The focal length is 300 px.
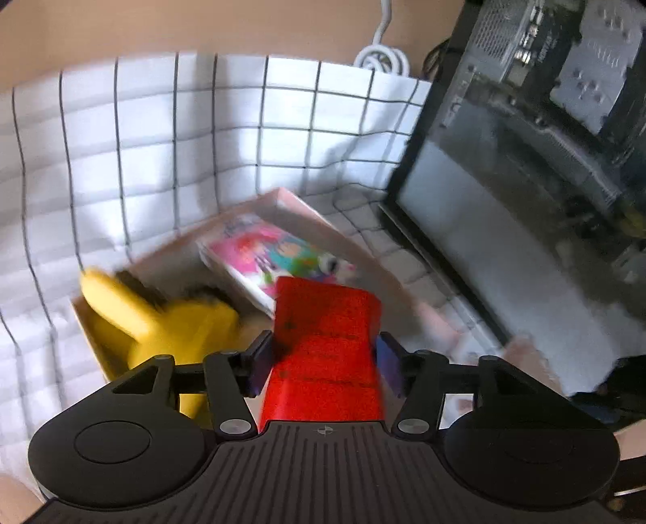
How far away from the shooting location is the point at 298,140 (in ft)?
0.90

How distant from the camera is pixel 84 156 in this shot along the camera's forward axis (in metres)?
0.17

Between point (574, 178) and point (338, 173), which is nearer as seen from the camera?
point (574, 178)

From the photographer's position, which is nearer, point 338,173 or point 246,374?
point 246,374

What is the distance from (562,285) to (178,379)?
0.957ft

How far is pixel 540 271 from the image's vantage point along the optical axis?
22.6 centimetres

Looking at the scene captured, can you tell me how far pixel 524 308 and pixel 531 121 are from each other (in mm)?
179

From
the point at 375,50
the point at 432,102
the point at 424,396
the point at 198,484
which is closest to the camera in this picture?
the point at 198,484

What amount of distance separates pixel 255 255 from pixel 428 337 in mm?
133

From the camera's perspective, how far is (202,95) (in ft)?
0.67

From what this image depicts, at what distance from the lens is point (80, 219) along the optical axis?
182 mm

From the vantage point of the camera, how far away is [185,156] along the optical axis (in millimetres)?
219

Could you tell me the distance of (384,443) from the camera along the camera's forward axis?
2.14 inches

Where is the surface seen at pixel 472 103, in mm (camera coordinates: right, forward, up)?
(143, 233, 159)

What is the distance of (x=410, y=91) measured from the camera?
25.2 cm

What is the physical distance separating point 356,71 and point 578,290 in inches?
11.07

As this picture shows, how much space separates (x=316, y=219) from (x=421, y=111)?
6.29 inches

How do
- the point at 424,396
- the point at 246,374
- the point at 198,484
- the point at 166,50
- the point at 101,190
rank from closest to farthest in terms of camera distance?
the point at 198,484
the point at 424,396
the point at 246,374
the point at 166,50
the point at 101,190

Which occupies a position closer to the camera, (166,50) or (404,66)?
(166,50)

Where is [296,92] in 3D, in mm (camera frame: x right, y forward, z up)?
(-27, 243, 162)

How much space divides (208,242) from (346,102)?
179mm

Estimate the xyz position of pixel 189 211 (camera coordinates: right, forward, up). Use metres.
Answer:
(-0.121, 0.244, 0.049)

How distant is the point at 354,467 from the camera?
0.157ft
